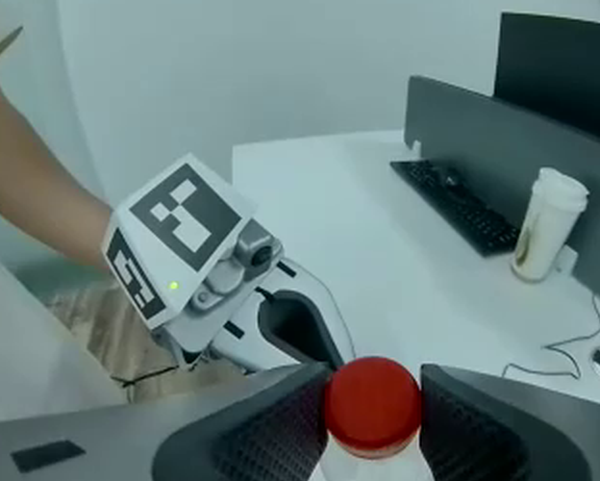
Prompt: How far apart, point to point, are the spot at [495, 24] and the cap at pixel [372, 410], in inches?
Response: As the crow flies, the spot at [495, 24] to the cap at pixel [372, 410] is 91.5 inches.

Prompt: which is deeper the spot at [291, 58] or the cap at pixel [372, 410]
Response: Of the spot at [291, 58] and the cap at pixel [372, 410], the camera is farther from the spot at [291, 58].

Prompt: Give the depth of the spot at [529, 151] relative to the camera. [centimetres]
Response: The distance between the lens and the spot at [529, 151] is 42.8 centimetres.

